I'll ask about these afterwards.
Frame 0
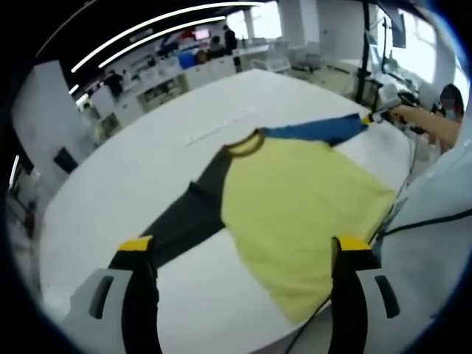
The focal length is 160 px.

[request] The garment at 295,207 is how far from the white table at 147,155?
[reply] 537mm.
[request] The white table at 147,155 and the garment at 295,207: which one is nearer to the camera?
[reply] The garment.
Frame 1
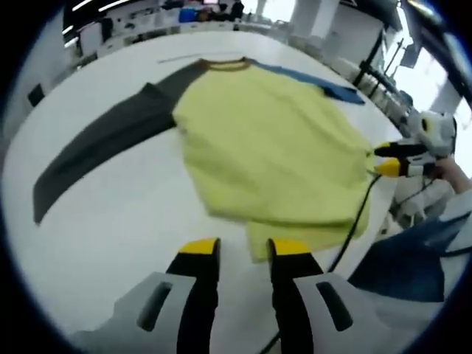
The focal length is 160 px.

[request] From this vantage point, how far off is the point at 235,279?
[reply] 107mm.
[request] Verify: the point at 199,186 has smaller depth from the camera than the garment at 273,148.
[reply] Yes.
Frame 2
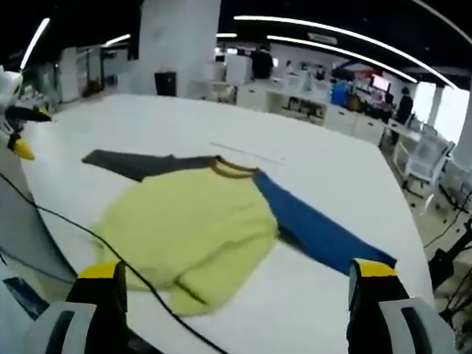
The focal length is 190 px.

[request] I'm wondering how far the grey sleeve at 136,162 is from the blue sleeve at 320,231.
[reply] 523mm.
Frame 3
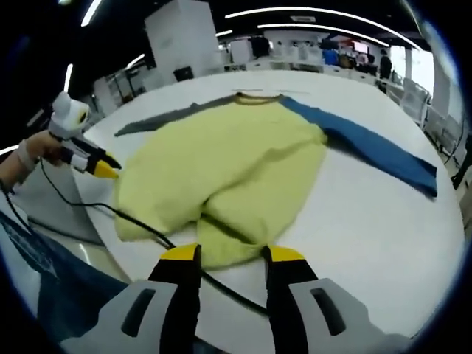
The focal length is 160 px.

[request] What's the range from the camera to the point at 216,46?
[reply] 2452mm.
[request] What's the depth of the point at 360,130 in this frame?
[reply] 218mm.
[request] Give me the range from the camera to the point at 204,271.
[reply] 114mm.
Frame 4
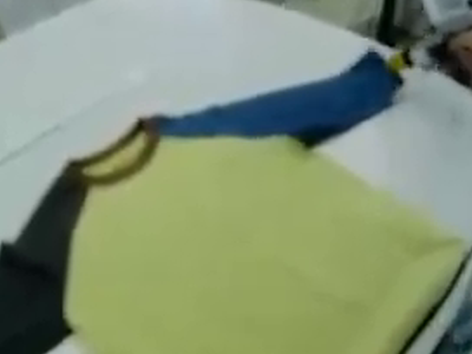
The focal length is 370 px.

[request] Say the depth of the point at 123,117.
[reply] 540mm.
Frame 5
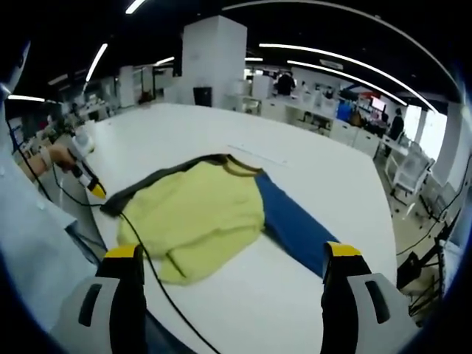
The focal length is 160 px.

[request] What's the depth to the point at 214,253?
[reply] 269mm.
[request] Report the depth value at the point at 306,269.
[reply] 242mm.
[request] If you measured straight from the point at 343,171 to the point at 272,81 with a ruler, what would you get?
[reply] 2352mm.
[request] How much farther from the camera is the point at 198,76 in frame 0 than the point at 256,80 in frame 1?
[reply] 1657mm.
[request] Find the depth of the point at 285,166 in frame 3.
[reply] 183mm.
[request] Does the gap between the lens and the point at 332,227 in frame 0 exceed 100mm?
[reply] Yes.
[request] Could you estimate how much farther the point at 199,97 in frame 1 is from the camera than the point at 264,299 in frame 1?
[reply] 114mm.
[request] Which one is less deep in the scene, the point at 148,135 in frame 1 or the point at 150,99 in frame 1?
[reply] The point at 148,135 in frame 1.
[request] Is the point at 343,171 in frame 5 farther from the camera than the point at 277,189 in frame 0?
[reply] Yes.
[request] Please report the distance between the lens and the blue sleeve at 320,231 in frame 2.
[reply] 364mm.
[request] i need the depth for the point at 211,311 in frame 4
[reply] 319mm.
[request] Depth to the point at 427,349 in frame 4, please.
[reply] 290mm.
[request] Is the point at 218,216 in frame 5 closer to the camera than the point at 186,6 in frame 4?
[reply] Yes.
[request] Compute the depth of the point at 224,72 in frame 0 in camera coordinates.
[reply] 2089mm.
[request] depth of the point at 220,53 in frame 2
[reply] 5330mm.
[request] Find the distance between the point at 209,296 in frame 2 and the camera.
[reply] 235mm.
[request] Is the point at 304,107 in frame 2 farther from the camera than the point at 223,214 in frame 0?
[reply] Yes.
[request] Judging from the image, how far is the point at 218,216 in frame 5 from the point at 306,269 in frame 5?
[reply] 223mm.
